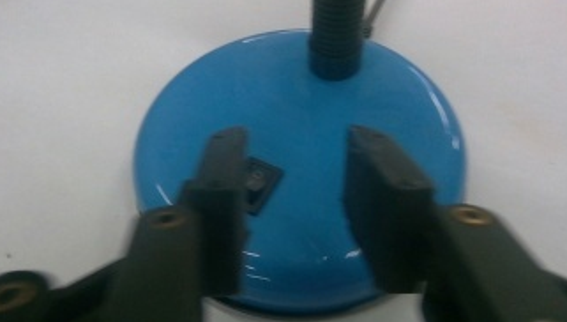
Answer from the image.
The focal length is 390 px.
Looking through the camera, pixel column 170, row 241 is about 67 mm away.
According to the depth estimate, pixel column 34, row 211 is 166 mm from the camera.
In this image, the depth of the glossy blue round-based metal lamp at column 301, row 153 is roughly 149 mm.
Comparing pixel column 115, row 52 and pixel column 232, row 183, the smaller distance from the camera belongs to pixel column 232, row 183.
